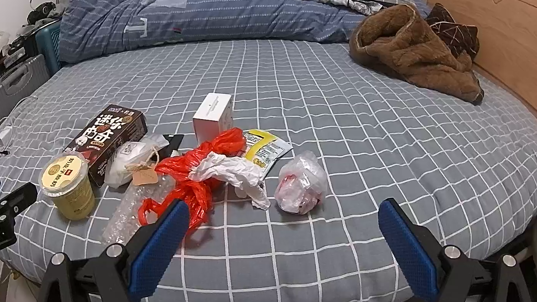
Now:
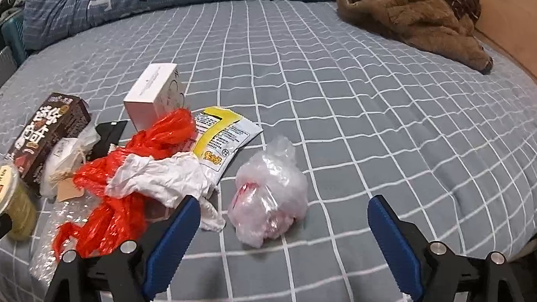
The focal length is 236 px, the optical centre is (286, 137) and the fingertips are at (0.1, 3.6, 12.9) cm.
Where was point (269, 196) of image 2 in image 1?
[304, 179]
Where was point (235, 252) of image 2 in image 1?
[276, 222]
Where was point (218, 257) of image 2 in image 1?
[264, 225]
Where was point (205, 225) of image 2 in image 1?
[256, 204]
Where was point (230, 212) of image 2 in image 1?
[276, 194]
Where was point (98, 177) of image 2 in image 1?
[179, 167]
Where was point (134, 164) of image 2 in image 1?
[214, 158]
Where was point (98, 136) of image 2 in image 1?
[167, 142]
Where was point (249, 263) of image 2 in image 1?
[286, 230]
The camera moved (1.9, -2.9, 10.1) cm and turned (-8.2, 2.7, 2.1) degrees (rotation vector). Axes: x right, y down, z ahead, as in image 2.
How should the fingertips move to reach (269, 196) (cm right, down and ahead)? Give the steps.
In image 1: (304, 179)
Lens distortion: small
Corrected for the turn = (304, 179) rotated by (8.2, -2.7, -2.1) degrees = (294, 144)
Shift in y = 144 - 196 = -52 px
Pixels from centre = 144 - 137 = 7 px
Depth = (focal length * move down - pixels from centre * move ahead) / shift = (236 * (-2.9) - 7 * 10.1) / (-52) = (-684.4 - 70.7) / (-52) = -755.1 / (-52) = 14.5 cm
Right of the camera = (x - centre x) * depth / focal length = (269 - 286) * 14.5 / 236 = -1.0 cm
Down from the camera = (y - centre y) * depth / focal length = (196 - 137) * 14.5 / 236 = 3.6 cm
Offset = (right, down, depth) - fingertips = (-1.0, 3.6, 14.5) - (0.1, 3.6, 12.9) = (-1.1, 0.0, 1.6) cm
Is that point where the fingertips would close? no
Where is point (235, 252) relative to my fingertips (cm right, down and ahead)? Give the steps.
In image 1: (276, 222)
Lens distortion: too large to triangulate
Depth ~ 16.5 cm
Right of the camera ~ -3.9 cm
Down from the camera ~ 8.9 cm
Offset = (right, down, depth) - fingertips = (-3.9, 8.9, 16.5) - (0.1, 3.6, 12.9) = (-4.0, 5.3, 3.6) cm
Is that point where the fingertips would close? no
